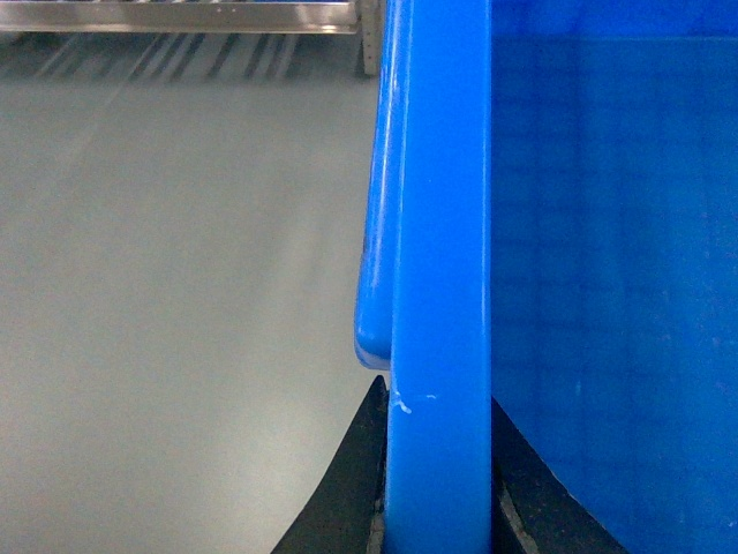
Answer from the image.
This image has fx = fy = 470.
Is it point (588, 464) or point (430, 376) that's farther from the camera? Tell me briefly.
point (588, 464)

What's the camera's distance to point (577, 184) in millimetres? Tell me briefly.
Roughly 246 millimeters.

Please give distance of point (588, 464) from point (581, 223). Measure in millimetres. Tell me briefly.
Somewhere around 119 millimeters.

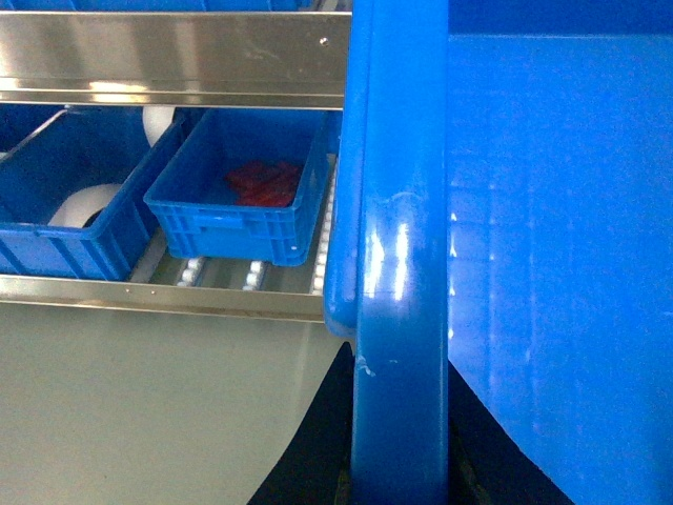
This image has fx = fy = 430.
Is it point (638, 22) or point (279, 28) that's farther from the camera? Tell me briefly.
point (279, 28)

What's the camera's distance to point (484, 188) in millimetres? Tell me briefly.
Roughly 243 millimeters.

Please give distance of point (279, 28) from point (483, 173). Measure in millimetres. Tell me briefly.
Somewhere around 296 millimeters.

